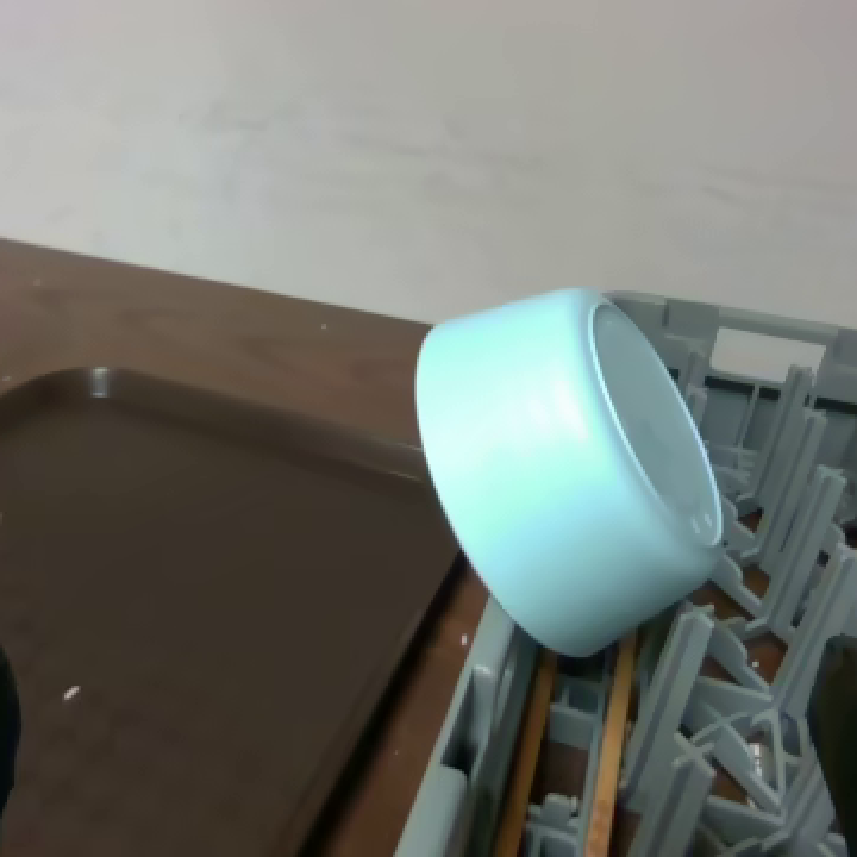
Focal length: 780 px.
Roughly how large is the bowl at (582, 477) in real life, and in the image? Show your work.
Physical span ~ 10.1 cm
Opposite edges: (498, 307), (639, 625)
Span in the image = sqrt((639 - 498)**2 + (625 - 307)**2) = 348 px
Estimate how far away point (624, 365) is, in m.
0.232
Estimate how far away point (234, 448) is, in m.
0.454
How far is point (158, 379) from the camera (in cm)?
49.8
